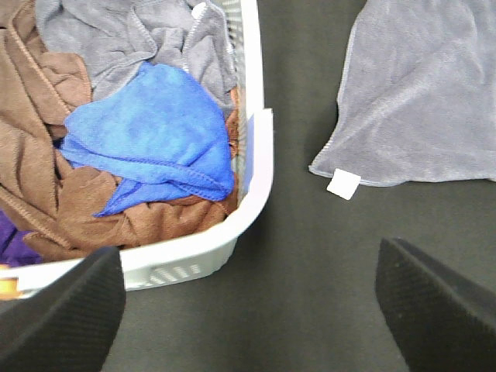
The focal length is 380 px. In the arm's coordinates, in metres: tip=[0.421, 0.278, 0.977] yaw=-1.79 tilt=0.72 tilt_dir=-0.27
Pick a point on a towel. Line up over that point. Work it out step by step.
Towel: pixel (417, 94)
Where the gripper would land: (226, 296)
Gap right in the picture ≈ 0.213 m
Gap up in the picture ≈ 0.225 m
Picture right, in the arm's axes = (cos(yaw), sin(yaw)) = (cos(-1.79), sin(-1.79)) = (-0.217, -0.976)
Picture up, in the arm's axes = (-sin(yaw), cos(yaw)) = (0.976, -0.217)
Move = gap right × picture right + gap up × picture up = 0.213 × (-0.217, -0.976) + 0.225 × (0.976, -0.217) = (0.173, -0.257) m
Goal = tip + move = (0.421, 0.278) + (0.173, -0.257) = (0.594, 0.021) m
Distance to move = √(0.173² + (-0.257)²) = 0.310 m
Lined up before moving (within 0.02 m)? 0.310 ≥ 0.02, so no
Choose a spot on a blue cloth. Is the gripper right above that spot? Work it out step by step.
Blue cloth: pixel (157, 133)
Where the gripper would land: (226, 296)
Gap right in the picture ≈ -0.066 m
Gap up in the picture ≈ 0.135 m
Picture right, in the arm's axes = (cos(yaw), sin(yaw)) = (cos(-1.79), sin(-1.79)) = (-0.217, -0.976)
Picture up, in the arm's axes = (-sin(yaw), cos(yaw)) = (0.976, -0.217)
Move = gap right × picture right + gap up × picture up = -0.066 × (-0.217, -0.976) + 0.135 × (0.976, -0.217) = (0.146, 0.035) m
Goal = tip + move = (0.421, 0.278) + (0.146, 0.035) = (0.567, 0.313) m
Distance to move = √(0.146² + 0.035²) = 0.150 m
Lined up (within 0.02 m)? 0.150 ≥ 0.02, so no
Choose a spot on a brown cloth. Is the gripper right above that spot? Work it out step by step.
Brown cloth: pixel (50, 199)
Where the gripper would land: (226, 296)
Gap right in the picture ≈ -0.147 m
Gap up in the picture ≈ 0.073 m
Picture right, in the arm's axes = (cos(yaw), sin(yaw)) = (cos(-1.79), sin(-1.79)) = (-0.217, -0.976)
Picture up, in the arm's axes = (-sin(yaw), cos(yaw)) = (0.976, -0.217)
Move = gap right × picture right + gap up × picture up = -0.147 × (-0.217, -0.976) + 0.073 × (0.976, -0.217) = (0.103, 0.128) m
Goal = tip + move = (0.421, 0.278) + (0.103, 0.128) = (0.524, 0.406) m
Distance to move = √(0.103² + 0.128²) = 0.164 m
Lined up (within 0.02 m)? 0.164 ≥ 0.02, so no
